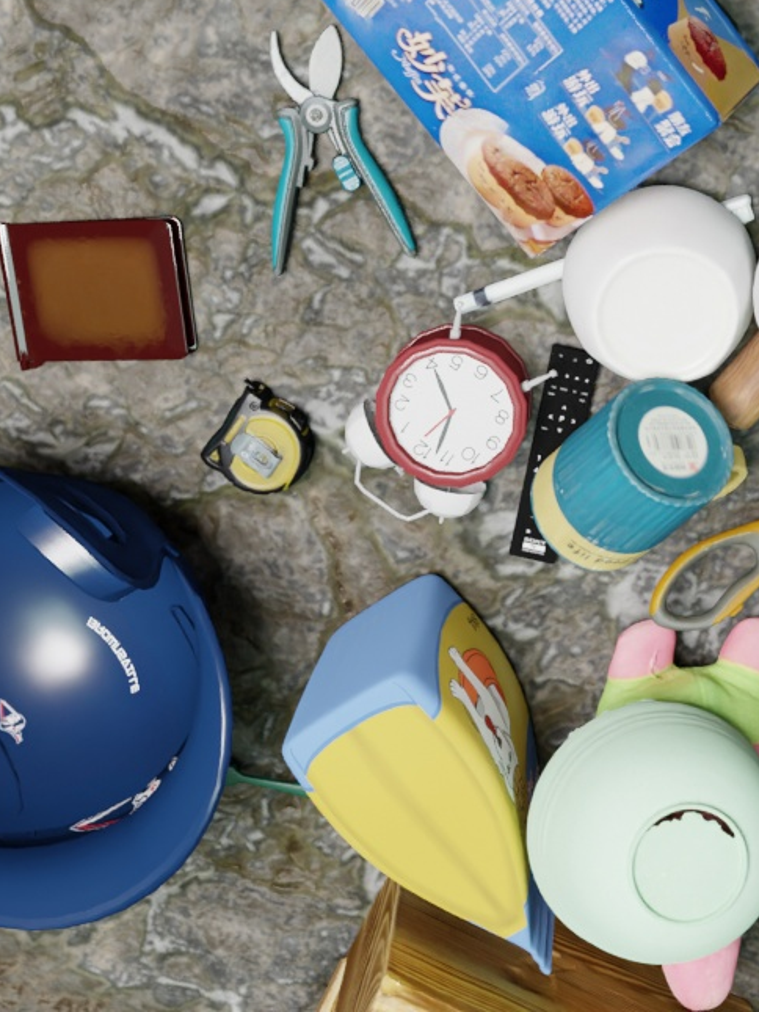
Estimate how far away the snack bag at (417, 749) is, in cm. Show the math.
Edge pixels: (317, 661), (551, 966)
True size across the line of sight ≈ 23.5 cm
Size in the image = √((551 − 317)² + (966 − 661)²) = 384 px
Focal length ≈ 1440 px
Distance from the camera = focal length × true size ÷ size in the image = 1440 × 23.5 ÷ 384 = 88.1 cm
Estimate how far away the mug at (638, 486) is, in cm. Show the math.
Edge pixels: (543, 537), (717, 409)
True size across the line of sight ≈ 12.5 cm
Size in the image = √((717 − 543)² + (537 − 409)²) = 216 px
Distance from the camera = focal length × true size ÷ size in the image = 1440 × 12.5 ÷ 216 = 83.3 cm
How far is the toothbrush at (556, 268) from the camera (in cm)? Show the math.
Edge pixels: (452, 304), (754, 206)
True size across the line of sight ≈ 18.8 cm
Size in the image = √((754 − 452)² + (304 − 206)²) = 318 px
Distance from the camera = focal length × true size ÷ size in the image = 1440 × 18.8 ÷ 318 = 85.1 cm
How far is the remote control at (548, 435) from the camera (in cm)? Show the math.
Edge pixels: (579, 347), (529, 558)
True size across the line of sight ≈ 13.5 cm
Size in the image = √((579 − 529)² + (558 − 347)²) = 217 px
Distance from the camera = focal length × true size ÷ size in the image = 1440 × 13.5 ÷ 217 = 89.6 cm
